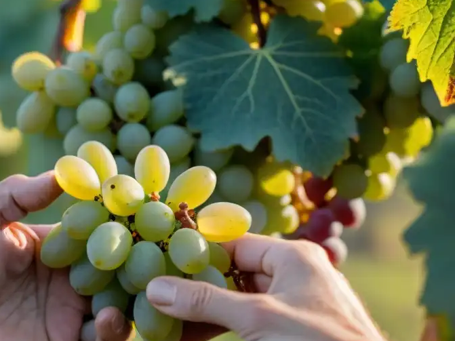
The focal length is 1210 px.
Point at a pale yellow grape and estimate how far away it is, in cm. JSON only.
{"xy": [223, 222], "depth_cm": 60.6}
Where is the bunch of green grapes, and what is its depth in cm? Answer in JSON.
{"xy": [138, 234], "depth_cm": 62.2}
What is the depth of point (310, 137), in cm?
65.1
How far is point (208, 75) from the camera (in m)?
0.66
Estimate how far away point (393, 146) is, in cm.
69.4
